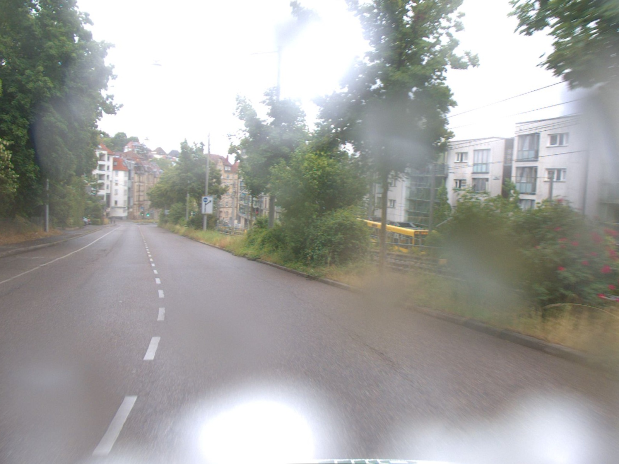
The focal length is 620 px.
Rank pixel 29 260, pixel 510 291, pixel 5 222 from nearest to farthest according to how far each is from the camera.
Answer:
pixel 510 291 → pixel 29 260 → pixel 5 222

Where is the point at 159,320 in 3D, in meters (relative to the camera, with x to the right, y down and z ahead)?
(-2.41, 1.36, 10.20)

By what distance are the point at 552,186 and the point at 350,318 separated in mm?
44651

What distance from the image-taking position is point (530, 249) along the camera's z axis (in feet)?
29.1

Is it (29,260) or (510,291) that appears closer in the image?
(510,291)

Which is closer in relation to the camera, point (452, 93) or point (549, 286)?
point (549, 286)

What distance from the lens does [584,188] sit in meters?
47.4

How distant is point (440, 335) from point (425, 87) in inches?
278

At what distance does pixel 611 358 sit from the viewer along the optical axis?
6457 mm

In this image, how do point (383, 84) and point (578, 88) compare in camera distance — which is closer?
point (578, 88)

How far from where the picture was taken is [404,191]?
254ft

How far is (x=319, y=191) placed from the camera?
68.0 ft

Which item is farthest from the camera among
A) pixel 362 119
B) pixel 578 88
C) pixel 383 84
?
pixel 383 84

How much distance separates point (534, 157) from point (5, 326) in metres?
50.1

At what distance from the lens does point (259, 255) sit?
26.8m

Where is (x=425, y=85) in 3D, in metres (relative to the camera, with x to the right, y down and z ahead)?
(2.69, -3.25, 14.42)

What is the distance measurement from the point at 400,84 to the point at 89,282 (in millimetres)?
9212

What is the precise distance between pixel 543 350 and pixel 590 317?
1021 millimetres

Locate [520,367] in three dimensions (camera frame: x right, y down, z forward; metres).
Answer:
(2.31, 1.41, 6.75)

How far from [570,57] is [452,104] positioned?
23.7 ft

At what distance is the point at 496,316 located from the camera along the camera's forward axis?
915 centimetres

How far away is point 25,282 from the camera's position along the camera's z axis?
55.3 ft

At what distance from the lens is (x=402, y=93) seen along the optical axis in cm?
1519
